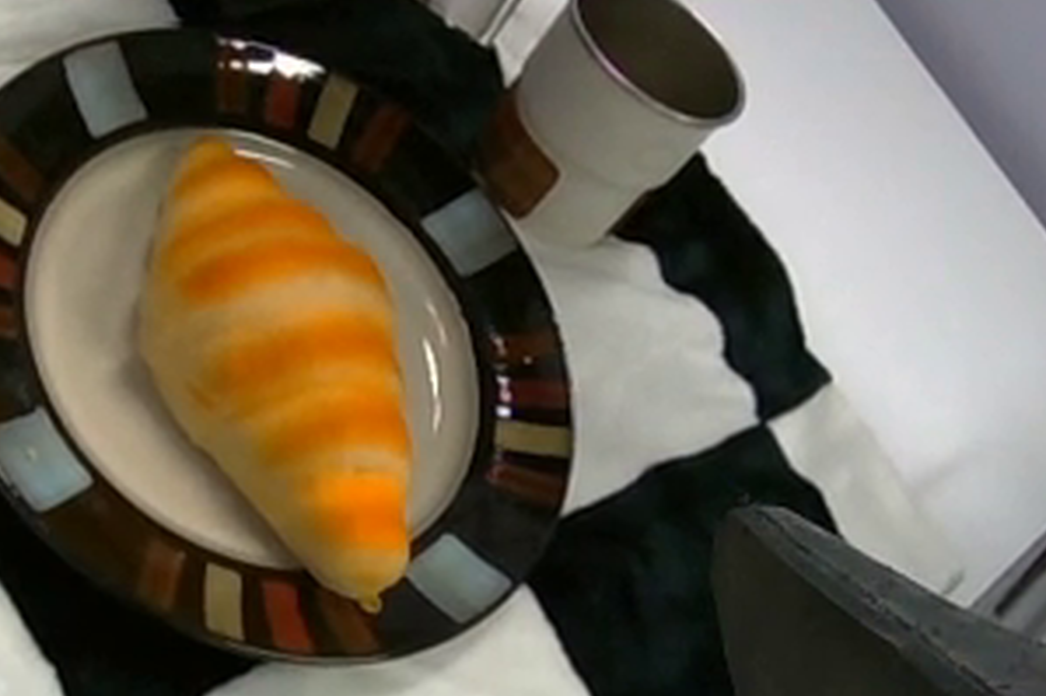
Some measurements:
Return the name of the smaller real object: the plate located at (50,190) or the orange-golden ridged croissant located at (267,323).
the orange-golden ridged croissant
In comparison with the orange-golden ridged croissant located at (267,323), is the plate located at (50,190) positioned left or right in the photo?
left
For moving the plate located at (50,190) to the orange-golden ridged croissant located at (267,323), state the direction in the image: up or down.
down
